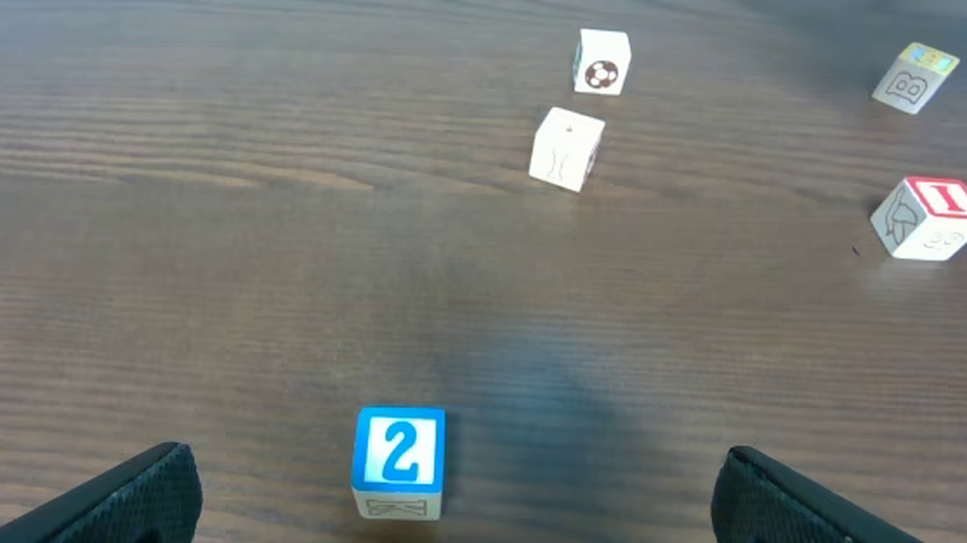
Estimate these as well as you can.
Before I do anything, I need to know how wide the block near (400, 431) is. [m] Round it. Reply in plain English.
roughly 0.03 m
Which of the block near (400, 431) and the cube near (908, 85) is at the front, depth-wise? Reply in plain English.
It's the block.
